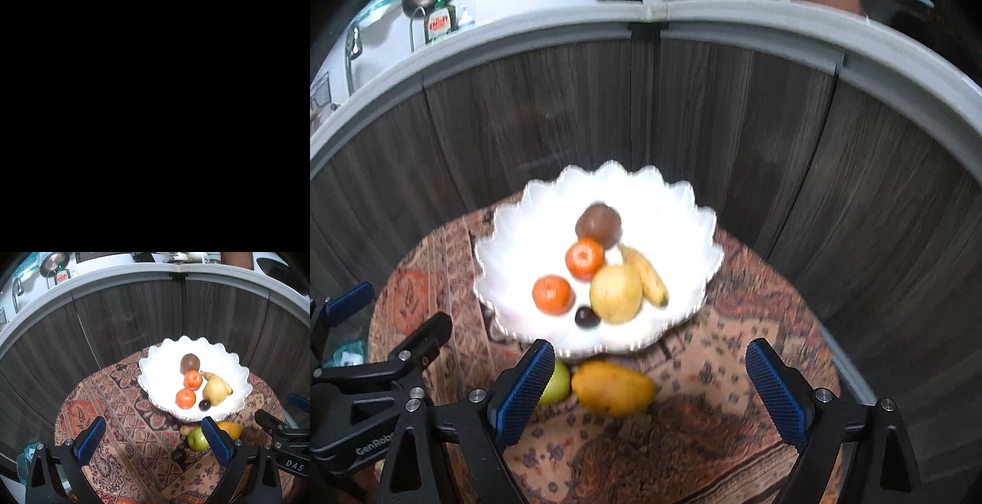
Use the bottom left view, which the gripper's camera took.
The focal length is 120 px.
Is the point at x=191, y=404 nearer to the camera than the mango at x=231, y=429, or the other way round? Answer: the mango at x=231, y=429
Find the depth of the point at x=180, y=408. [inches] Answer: about 10.1 inches
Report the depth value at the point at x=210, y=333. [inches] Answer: about 17.0 inches
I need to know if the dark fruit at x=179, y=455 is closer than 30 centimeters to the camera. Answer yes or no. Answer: yes
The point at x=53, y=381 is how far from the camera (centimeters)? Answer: about 34.6 centimeters
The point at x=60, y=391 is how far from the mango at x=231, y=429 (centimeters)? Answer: about 58.2 centimeters
